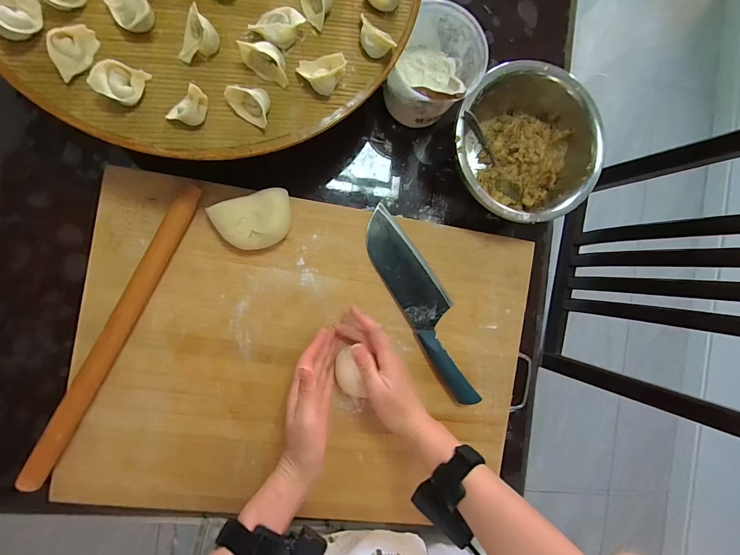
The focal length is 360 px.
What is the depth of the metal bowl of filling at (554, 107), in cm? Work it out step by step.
Opposite edges: (529, 60), (529, 223)
True size across the view: about 22.4 cm
Size in pixels = 223 - 60 = 163 px
Distance from the camera = focal length * true size / size in pixels = 360 * 22.4 / 163 = 49.5 cm
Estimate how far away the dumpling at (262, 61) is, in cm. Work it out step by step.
Opposite edges: (237, 40), (288, 84)
True size across the view: about 6.4 cm
Size in pixels = sqrt((288 - 237)^2 + (84 - 40)^2) = 67 px
Distance from the camera = focal length * true size / size in pixels = 360 * 6.4 / 67 = 34.4 cm
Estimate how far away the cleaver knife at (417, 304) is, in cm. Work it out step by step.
Opposite edges: (372, 214), (480, 401)
True size across the view: about 29.2 cm
Size in pixels = sqrt((480 - 372)^2 + (401 - 214)^2) = 216 px
Distance from the camera = focal length * true size / size in pixels = 360 * 29.2 / 216 = 48.7 cm
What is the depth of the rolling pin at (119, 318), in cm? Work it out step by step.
Opposite edges: (197, 185), (25, 492)
True size across the view: about 40.8 cm
Size in pixels = sqrt((197 - 25)^2 + (492 - 185)^2) = 352 px
Distance from the camera = focal length * true size / size in pixels = 360 * 40.8 / 352 = 41.7 cm
